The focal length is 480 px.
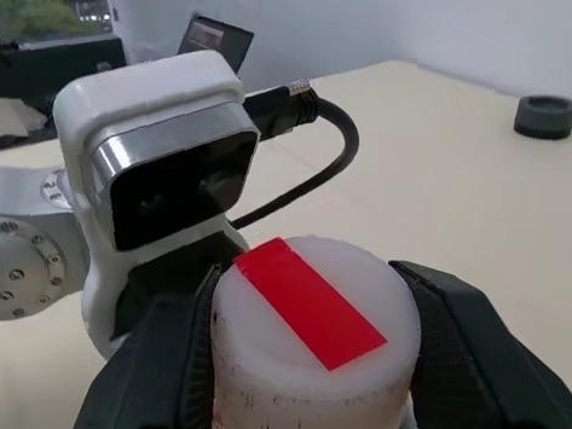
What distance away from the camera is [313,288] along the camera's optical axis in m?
0.086

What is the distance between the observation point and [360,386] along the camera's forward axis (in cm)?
7.3

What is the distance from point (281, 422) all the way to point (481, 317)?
0.036m

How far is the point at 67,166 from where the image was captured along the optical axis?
11.8cm

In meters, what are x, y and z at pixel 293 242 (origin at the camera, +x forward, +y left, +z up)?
(0.096, -0.001, -0.006)

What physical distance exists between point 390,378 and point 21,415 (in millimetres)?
267

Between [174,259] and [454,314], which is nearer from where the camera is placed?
[454,314]

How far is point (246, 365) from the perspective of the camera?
0.075 metres

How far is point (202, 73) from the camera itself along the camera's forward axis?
11.8 centimetres

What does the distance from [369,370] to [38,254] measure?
0.479 feet

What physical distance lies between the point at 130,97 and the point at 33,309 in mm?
123

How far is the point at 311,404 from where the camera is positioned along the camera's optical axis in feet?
0.237

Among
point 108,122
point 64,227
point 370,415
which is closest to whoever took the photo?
point 370,415

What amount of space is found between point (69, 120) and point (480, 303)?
0.093 meters

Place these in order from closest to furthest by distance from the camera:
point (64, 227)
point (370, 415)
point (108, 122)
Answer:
1. point (370, 415)
2. point (108, 122)
3. point (64, 227)

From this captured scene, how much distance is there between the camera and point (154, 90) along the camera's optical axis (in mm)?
111

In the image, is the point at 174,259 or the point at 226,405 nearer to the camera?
the point at 226,405

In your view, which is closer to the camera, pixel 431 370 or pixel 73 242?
pixel 431 370

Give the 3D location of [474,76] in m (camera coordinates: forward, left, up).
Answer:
(0.709, -0.271, 0.198)

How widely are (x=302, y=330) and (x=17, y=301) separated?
0.490 feet

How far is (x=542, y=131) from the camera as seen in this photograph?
0.545 meters

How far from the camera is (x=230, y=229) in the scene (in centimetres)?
16.2

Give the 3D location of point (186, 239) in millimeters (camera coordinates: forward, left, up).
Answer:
(146, 31, -8)
